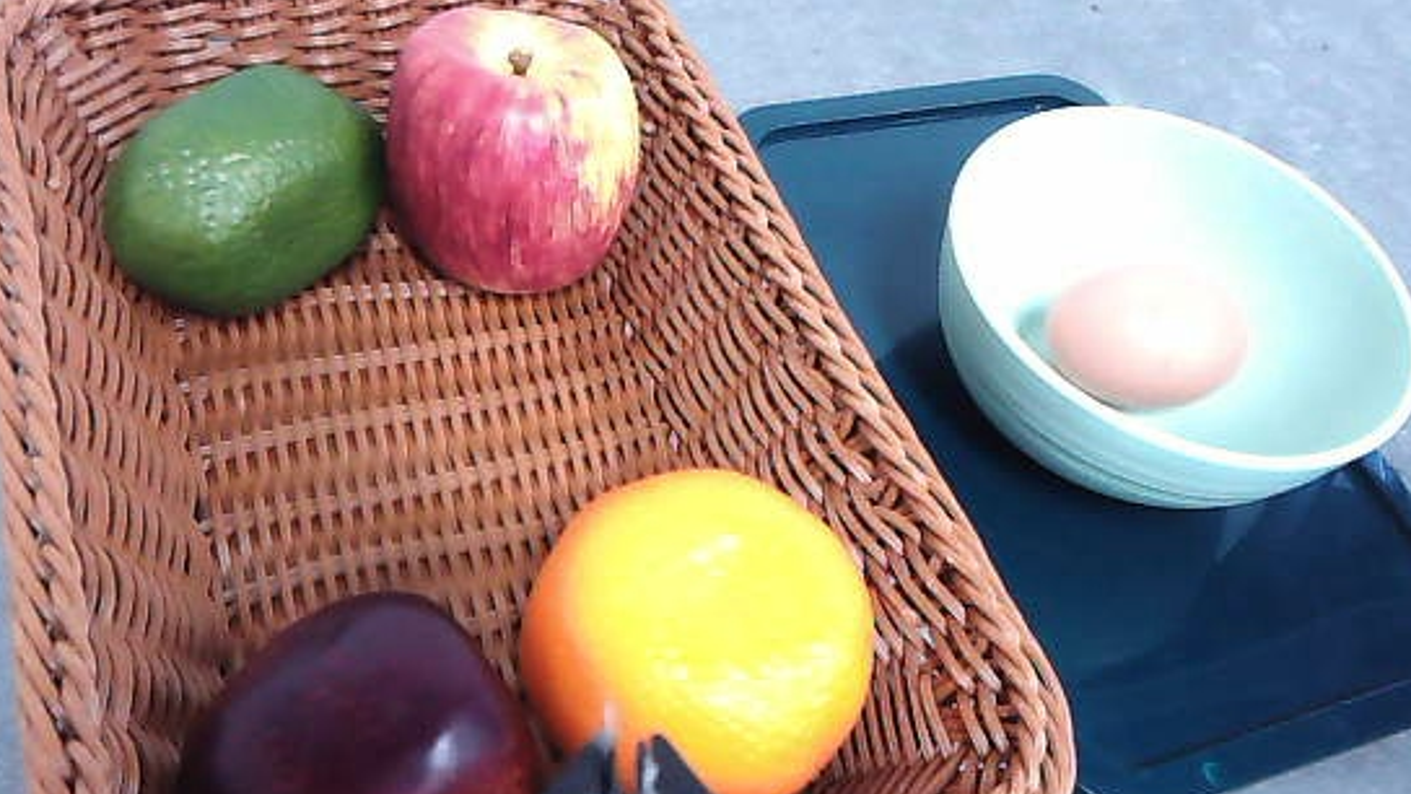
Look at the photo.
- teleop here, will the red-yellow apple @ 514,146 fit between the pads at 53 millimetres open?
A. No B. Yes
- A. No
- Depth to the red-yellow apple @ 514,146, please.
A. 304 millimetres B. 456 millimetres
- A. 304 millimetres
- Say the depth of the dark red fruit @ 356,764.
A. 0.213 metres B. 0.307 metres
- A. 0.213 metres
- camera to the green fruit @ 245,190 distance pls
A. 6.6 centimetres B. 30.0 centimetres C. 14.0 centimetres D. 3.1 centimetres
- B. 30.0 centimetres
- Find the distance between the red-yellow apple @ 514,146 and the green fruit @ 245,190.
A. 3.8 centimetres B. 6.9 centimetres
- B. 6.9 centimetres
